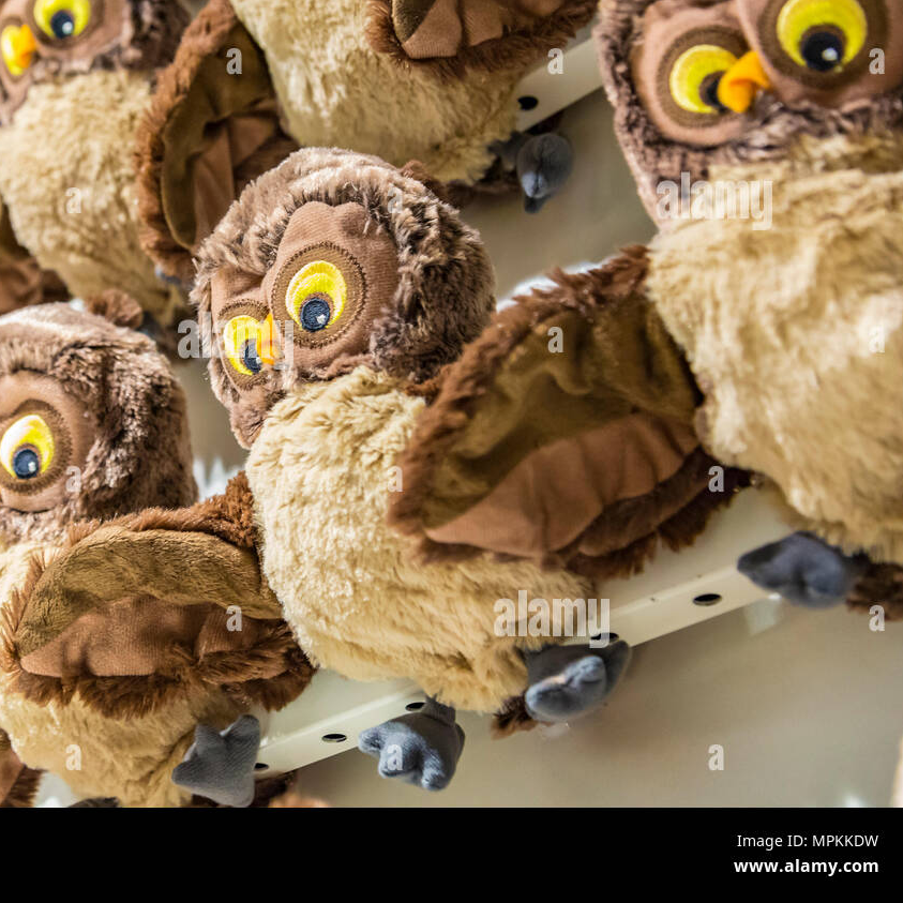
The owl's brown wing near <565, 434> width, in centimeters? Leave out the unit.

10.9

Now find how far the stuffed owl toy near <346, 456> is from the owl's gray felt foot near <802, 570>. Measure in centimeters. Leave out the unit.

19.3

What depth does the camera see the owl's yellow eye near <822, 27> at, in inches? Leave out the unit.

33.0

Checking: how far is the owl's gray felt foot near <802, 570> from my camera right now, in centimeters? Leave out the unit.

84.4

